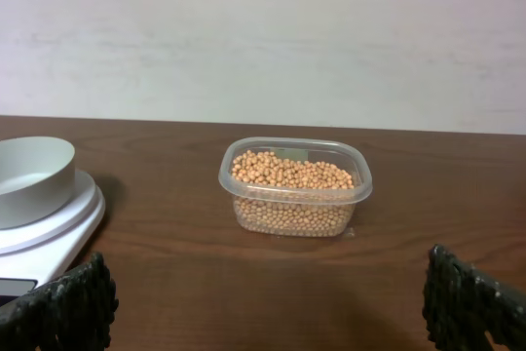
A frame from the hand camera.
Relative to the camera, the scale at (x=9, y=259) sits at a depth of 28.7 cm.
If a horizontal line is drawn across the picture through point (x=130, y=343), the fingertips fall above it.
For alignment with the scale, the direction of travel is left.
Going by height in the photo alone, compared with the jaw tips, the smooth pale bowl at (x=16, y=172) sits higher.
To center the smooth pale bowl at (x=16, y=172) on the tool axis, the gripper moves 27.8 cm to the left and 7.3 cm down.
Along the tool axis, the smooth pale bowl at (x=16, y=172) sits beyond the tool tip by 24.6 cm.
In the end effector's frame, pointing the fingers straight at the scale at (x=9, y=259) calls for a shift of 23.3 cm to the left and 11.9 cm down.
